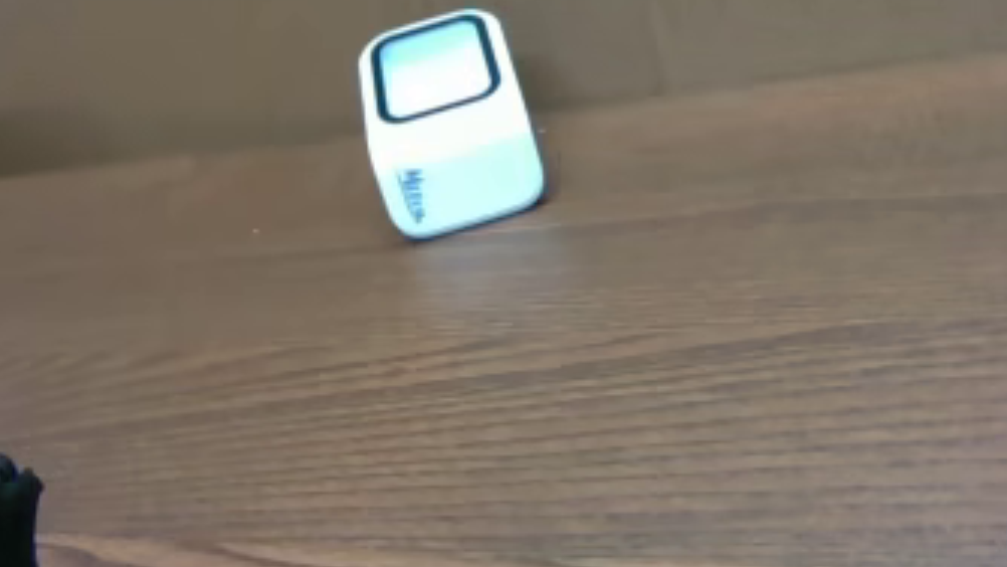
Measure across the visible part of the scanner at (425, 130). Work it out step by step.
Physical size: about 9.1 cm
Edges: (368, 148), (527, 99)
Size in the image = sqrt((527 - 368)^2 + (148 - 99)^2) = 166 px
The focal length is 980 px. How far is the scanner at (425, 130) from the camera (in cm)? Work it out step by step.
Depth = focal length * physical size / size in the image = 980 * 9.1 / 166 = 53.7 cm
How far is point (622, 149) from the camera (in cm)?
59.8
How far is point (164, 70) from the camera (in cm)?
77.5
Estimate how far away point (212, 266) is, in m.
0.59
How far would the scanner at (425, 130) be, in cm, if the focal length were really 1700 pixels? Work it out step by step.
Depth = focal length * physical size / size in the image = 1700 * 9.1 / 166 = 93.2 cm
